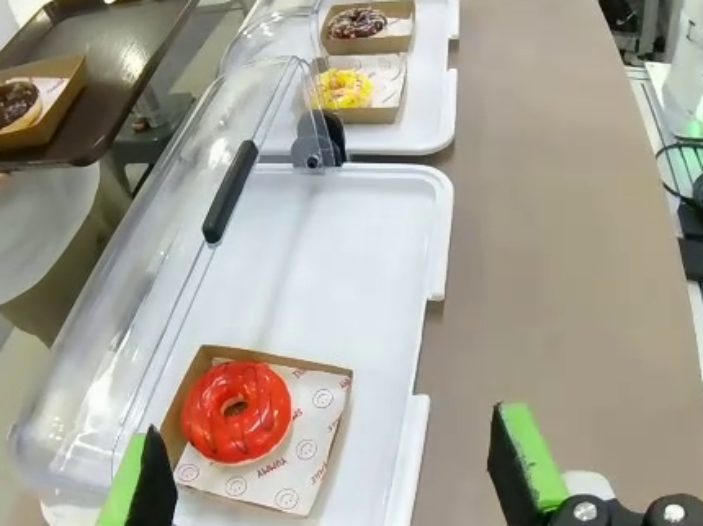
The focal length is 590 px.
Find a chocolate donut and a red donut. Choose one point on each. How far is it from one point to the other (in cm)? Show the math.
Chocolate donut: pixel (13, 100), depth ~ 59.2 cm
Red donut: pixel (236, 415), depth ~ 47.0 cm
Offset across the image ~ 39.4 cm
Depth offset = 59.2 - 47.0 = 12.2 cm
Straight-line distance = sqrt(offset across the image**2 + depth offset**2) = sqrt(39.4**2 + 12.2**2) = 41.2 cm
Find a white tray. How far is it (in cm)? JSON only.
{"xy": [355, 234], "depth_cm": 61.4}
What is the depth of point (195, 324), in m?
0.578
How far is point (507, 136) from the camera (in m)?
0.677
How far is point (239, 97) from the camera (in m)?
0.499
